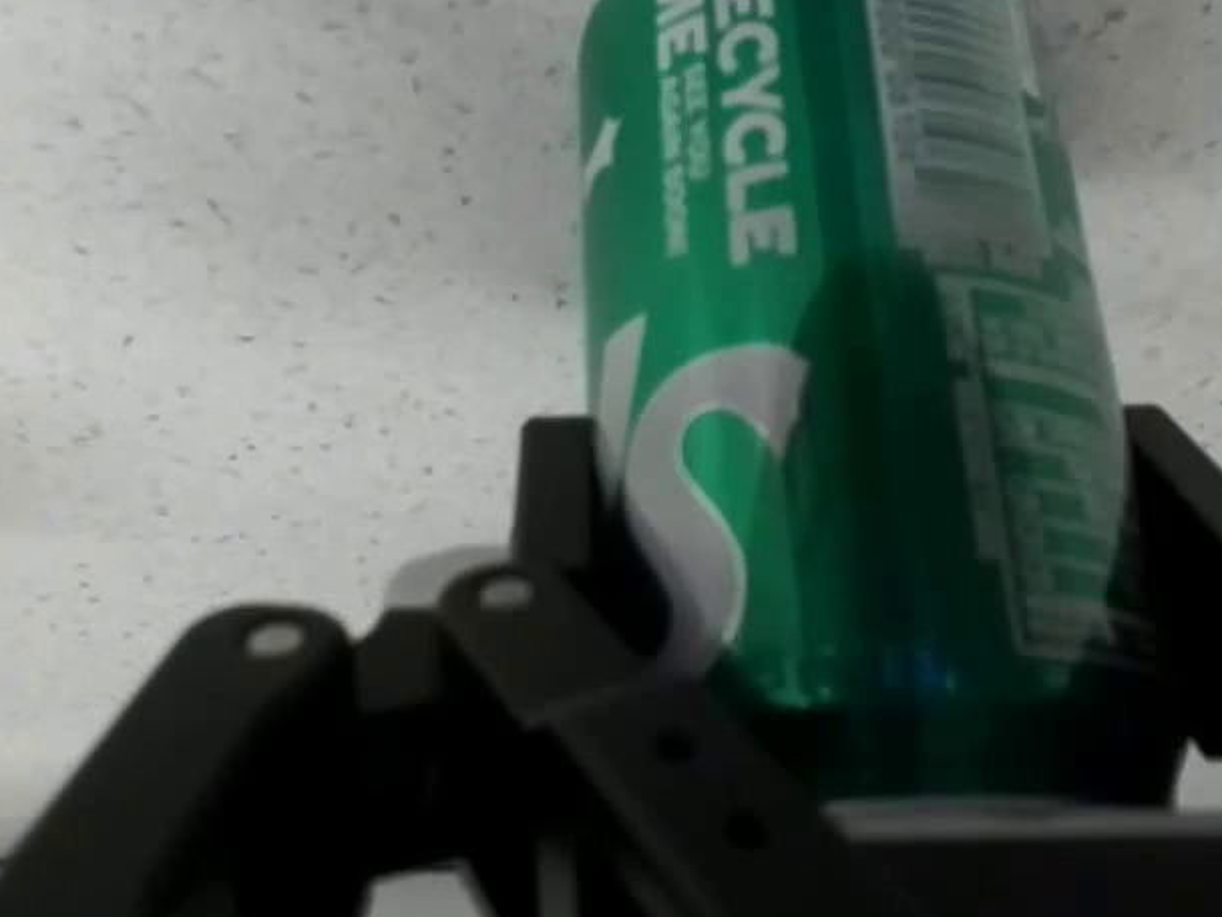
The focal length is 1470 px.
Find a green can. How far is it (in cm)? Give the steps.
Pixel: (855, 212)
Edges: (586, 356), (1104, 336)
Size in the image = √((1104 − 586)² + (356 − 336)²) = 518 px
Actual size ≈ 5.3 cm
Distance from the camera = focal length × actual size ÷ size in the image = 1470 × 5.3 ÷ 518 = 15.0 cm
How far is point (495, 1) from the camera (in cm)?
21.1
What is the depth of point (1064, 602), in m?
0.130
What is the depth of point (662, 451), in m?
0.144
